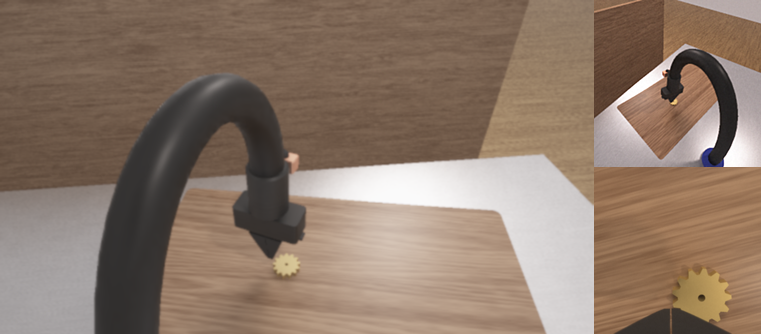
Measured in 3D, the distance from the gear at (704, 287) to pixel (642, 261) is 5.3cm.
The estimated distance from pixel (605, 322) to pixel (676, 168) is 13.9cm.
The range from the camera to the gear at (704, 287) is 16.1cm.
